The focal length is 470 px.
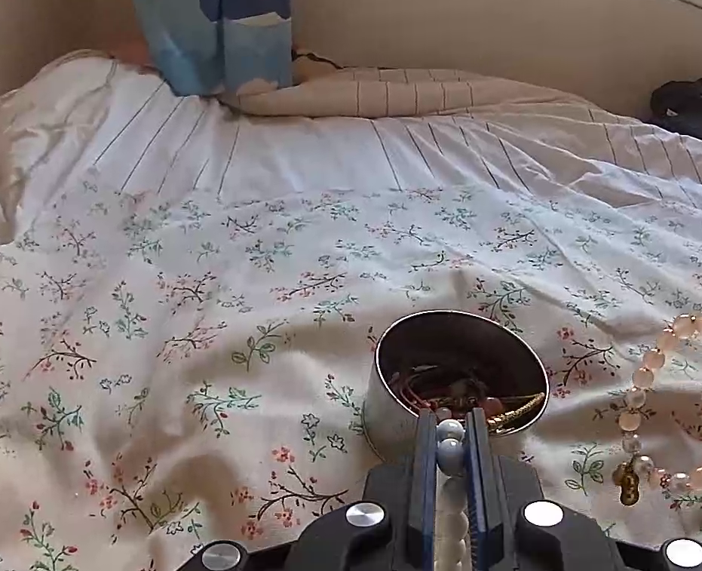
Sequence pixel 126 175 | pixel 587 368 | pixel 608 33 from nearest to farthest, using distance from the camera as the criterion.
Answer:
1. pixel 587 368
2. pixel 126 175
3. pixel 608 33

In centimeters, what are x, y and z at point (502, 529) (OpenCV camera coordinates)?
(2.6, 4.4, 7.2)

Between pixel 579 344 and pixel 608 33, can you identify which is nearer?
pixel 579 344

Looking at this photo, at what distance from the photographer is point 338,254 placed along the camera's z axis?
0.420 metres

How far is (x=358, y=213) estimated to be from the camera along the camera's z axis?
50.8 cm

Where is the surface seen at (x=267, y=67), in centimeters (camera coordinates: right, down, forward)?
(-18.2, -42.8, 84.6)

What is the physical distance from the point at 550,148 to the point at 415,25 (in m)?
0.504

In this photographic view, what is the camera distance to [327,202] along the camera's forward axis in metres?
0.547

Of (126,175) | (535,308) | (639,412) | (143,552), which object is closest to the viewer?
(143,552)

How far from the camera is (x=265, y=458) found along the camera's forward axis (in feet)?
0.718

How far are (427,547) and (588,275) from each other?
354 millimetres

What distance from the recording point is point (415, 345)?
28.1 cm

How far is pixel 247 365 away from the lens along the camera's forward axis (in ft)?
0.934

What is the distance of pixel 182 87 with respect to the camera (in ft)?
2.556

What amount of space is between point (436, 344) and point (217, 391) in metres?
0.139

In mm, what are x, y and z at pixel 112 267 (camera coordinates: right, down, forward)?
(-212, -18, 372)

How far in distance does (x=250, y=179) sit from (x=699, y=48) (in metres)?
1.225

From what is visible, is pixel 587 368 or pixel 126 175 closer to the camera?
pixel 587 368

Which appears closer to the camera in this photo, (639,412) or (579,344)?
(639,412)

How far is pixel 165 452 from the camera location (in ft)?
0.782

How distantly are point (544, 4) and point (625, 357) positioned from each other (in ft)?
3.279

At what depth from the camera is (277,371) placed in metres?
0.284

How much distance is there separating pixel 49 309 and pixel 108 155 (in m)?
0.304
